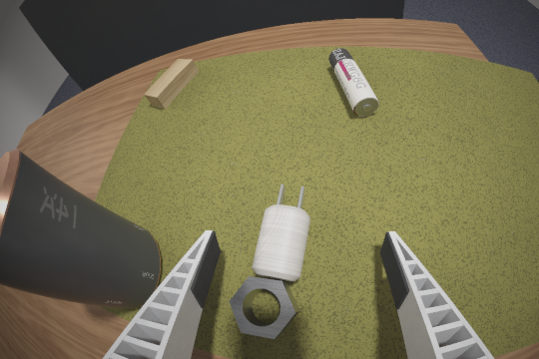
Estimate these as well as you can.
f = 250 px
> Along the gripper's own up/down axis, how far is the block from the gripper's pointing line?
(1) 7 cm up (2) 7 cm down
1
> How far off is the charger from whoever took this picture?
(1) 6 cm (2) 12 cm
2
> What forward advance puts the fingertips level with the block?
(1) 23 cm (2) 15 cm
2
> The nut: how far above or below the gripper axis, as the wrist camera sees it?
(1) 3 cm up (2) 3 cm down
2
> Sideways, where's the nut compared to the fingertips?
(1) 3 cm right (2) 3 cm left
2
